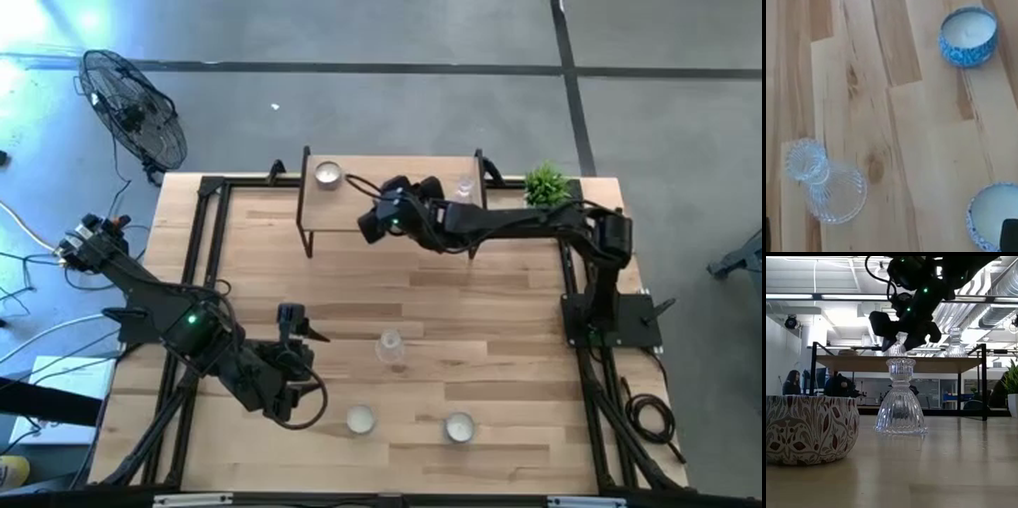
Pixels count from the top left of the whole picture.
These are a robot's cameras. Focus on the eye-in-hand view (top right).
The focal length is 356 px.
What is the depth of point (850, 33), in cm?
46.3
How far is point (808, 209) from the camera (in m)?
0.382
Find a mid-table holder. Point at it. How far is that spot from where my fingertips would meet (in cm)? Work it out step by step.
Where the fingertips would meet: pixel (887, 242), depth: about 11.0 cm
Mid-table holder: pixel (823, 182), depth: about 32.6 cm
Ahead = object depth - fingertip depth = 32.6 - 11.0 = 21.6 cm
Right of the fingertips: about -3.9 cm
Down from the fingertips: about -1.7 cm
Total distance = sqrt(ahead^2 + right^2 + down^2) = sqrt(21.6^2 + (-3.9)^2 + (-1.7)^2) = 22.0 cm
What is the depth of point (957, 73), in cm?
39.9
